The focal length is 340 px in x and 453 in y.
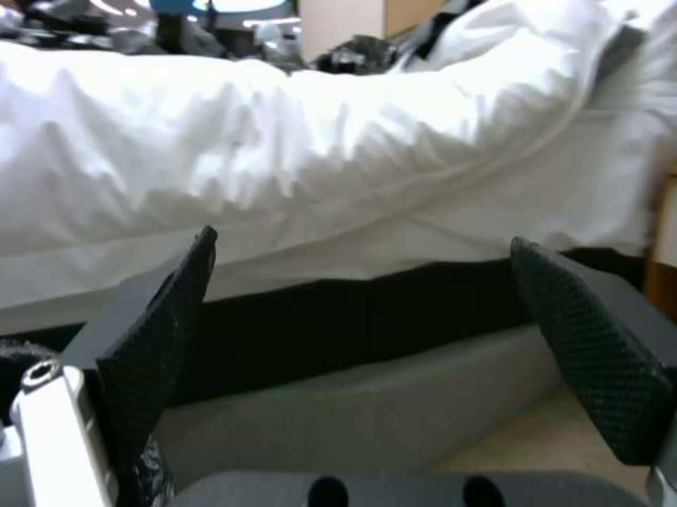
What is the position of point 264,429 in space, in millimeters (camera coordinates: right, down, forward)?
(-112, 197, 516)

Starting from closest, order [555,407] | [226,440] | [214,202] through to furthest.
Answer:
[214,202] → [226,440] → [555,407]

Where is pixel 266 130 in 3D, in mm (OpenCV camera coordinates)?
(-84, -109, 401)

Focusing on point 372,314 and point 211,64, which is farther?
point 372,314

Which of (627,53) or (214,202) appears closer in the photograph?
(214,202)

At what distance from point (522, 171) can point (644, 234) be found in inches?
16.42

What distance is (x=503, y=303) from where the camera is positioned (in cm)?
65.6

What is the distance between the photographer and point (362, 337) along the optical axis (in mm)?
550

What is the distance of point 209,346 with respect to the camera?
0.457 metres

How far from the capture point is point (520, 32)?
0.675m

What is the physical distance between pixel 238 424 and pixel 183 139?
31.5cm

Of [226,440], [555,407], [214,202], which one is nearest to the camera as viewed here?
[214,202]

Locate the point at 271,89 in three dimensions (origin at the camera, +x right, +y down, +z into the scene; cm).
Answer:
(-8.2, -15.1, 41.6)

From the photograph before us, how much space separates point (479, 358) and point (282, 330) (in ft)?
1.215

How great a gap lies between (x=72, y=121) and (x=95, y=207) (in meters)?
0.061

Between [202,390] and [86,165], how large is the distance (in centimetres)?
26.0

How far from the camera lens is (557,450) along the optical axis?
67.0 cm

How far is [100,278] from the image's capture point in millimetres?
345

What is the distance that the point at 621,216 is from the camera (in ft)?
2.322

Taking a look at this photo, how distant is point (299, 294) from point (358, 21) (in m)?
2.352

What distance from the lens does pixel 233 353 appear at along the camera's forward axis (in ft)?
1.550

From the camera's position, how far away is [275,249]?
1.359 ft
